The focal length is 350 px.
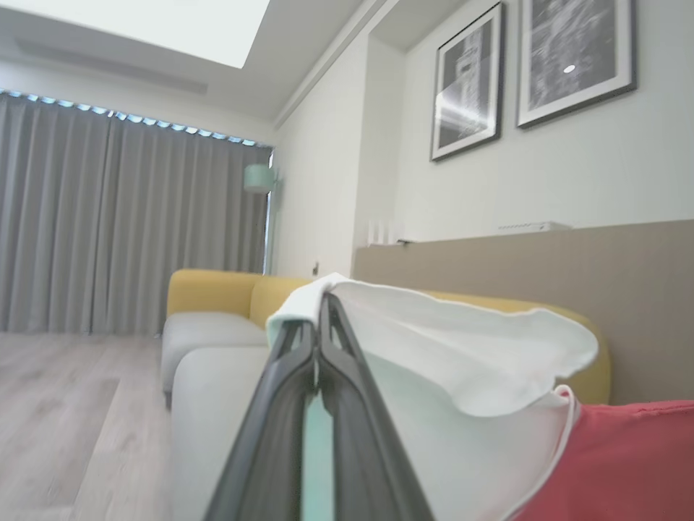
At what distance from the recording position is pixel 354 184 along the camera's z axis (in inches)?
82.79

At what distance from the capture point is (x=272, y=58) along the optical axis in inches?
106.89

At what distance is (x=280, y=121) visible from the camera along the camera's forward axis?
3.548 m

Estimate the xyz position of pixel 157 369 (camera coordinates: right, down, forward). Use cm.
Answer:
(-122.4, 70.5, 214.6)

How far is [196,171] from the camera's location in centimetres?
342.0

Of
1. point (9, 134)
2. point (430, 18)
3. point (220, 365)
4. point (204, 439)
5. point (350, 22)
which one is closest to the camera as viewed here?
point (204, 439)

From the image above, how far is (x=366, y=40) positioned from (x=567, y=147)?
1375mm

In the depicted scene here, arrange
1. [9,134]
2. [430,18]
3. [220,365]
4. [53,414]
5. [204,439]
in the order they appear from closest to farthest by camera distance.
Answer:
1. [204,439]
2. [220,365]
3. [53,414]
4. [430,18]
5. [9,134]

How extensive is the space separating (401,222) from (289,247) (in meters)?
1.231

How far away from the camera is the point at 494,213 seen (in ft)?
5.091

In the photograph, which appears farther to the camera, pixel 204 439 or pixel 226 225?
pixel 226 225

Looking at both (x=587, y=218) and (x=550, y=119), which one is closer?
(x=587, y=218)

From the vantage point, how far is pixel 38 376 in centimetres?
173.6

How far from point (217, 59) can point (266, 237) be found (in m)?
1.676

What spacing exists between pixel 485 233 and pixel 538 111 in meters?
0.496

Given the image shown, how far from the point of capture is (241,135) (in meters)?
3.612

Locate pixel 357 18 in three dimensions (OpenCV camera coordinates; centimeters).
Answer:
(5.9, -145.1, 216.1)

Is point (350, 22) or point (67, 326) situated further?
point (67, 326)

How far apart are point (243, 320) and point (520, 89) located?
6.306ft

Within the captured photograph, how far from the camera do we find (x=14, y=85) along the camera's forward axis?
105.24 inches

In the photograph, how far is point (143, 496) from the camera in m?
0.942

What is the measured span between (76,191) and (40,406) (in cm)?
222.0

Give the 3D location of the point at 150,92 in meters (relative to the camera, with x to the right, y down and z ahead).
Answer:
(-1.854, -1.593, 3.192)
